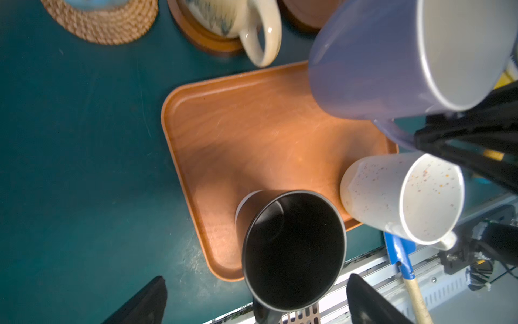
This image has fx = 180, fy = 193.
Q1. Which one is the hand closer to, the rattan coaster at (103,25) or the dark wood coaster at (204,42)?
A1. dark wood coaster

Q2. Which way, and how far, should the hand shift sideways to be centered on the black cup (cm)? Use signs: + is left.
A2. -3.9

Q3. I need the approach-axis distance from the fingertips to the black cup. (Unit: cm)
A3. 7.2

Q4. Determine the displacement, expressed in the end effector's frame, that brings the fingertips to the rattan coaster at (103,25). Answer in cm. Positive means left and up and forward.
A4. (15.4, 12.6, 16.2)

